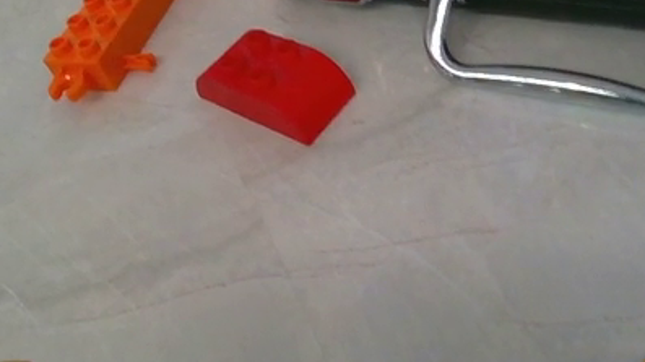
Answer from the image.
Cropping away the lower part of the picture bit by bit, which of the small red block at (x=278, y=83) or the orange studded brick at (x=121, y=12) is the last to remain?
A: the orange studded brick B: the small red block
A: the orange studded brick

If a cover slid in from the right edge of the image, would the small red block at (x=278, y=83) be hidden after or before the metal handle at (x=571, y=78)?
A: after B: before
A: after

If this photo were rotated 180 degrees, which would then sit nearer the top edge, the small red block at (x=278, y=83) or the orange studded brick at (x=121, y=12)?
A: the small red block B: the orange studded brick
A: the small red block

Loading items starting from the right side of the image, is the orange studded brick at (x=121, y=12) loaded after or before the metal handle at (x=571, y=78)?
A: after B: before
A: after

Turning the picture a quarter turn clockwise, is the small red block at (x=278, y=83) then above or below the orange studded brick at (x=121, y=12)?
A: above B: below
B: below

